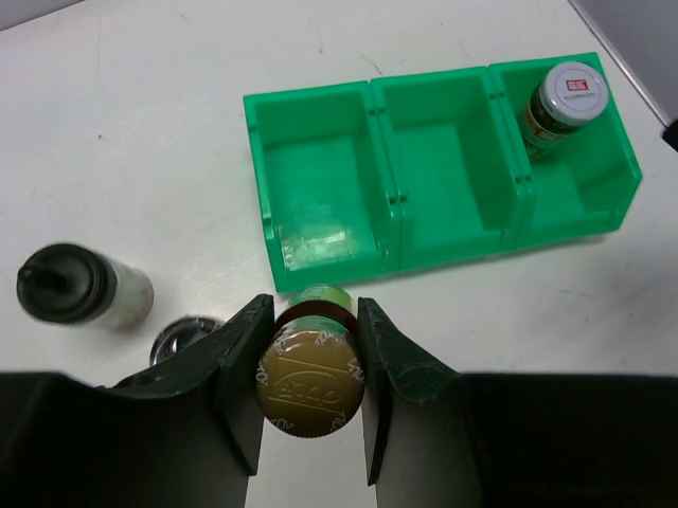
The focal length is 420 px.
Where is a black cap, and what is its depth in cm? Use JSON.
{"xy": [69, 285], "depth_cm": 30.2}
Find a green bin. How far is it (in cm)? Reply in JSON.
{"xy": [307, 97], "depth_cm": 38.6}
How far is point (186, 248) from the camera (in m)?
0.425
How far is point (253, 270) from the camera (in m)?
0.426
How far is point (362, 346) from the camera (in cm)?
11.6
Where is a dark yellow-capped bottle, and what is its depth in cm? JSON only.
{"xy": [309, 383], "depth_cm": 10.2}
